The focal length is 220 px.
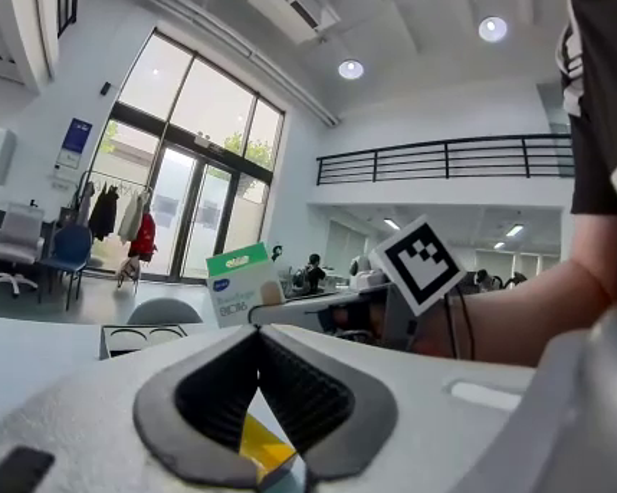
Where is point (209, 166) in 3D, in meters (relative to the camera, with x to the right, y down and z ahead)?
(-1.834, -1.522, 3.606)

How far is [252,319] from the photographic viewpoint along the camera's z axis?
20.5 cm

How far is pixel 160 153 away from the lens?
2.79 m

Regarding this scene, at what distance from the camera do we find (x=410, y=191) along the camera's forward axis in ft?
14.21

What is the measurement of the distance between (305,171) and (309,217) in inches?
46.78

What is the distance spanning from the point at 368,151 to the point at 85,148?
17.718 feet

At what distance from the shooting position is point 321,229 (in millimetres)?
6097

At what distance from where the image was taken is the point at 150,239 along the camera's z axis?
2.52 meters

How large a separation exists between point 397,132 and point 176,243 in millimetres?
5143

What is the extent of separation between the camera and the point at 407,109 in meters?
4.34

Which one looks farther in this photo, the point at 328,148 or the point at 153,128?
the point at 328,148

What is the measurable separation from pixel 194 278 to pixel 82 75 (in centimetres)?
388.1

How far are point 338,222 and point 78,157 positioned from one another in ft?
20.49

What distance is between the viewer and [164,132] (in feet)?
9.00

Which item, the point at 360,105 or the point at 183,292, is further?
the point at 360,105

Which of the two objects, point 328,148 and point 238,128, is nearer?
point 238,128

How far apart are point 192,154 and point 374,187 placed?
3.85 metres

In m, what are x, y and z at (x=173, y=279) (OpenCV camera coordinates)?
(-2.366, 0.652, 3.382)

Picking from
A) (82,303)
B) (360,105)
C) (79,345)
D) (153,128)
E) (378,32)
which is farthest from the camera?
(360,105)

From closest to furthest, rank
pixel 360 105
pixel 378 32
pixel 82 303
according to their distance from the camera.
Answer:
pixel 82 303 → pixel 378 32 → pixel 360 105

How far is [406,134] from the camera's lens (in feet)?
14.34

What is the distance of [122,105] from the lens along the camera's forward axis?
82.22 inches

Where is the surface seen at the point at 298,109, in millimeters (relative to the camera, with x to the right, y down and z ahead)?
(-126, -3415, 4862)
